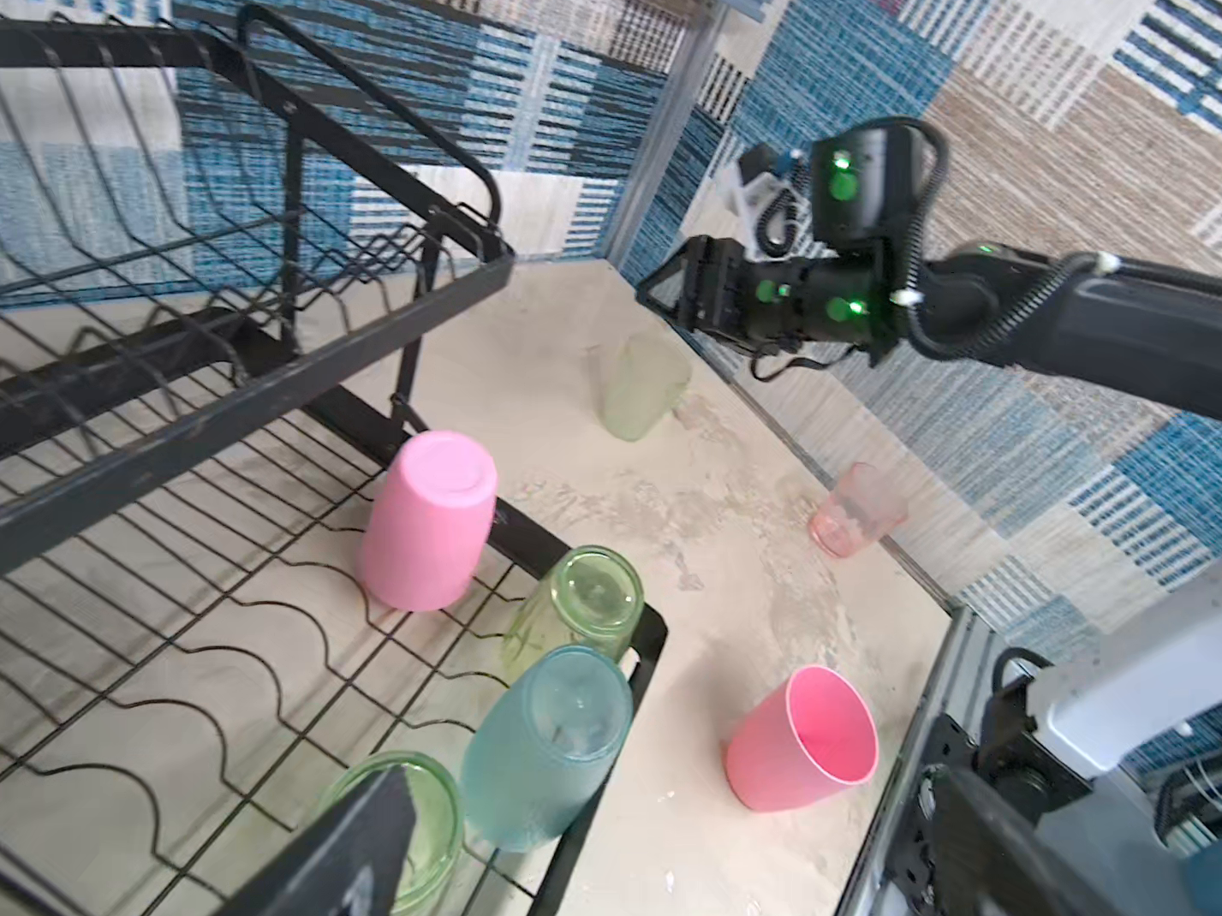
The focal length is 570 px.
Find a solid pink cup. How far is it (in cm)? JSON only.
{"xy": [801, 752], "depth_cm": 38.5}
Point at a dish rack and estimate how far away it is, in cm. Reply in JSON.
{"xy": [146, 667], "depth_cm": 31.5}
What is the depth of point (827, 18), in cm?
67.1
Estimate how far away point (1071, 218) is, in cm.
59.4
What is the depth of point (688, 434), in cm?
72.5
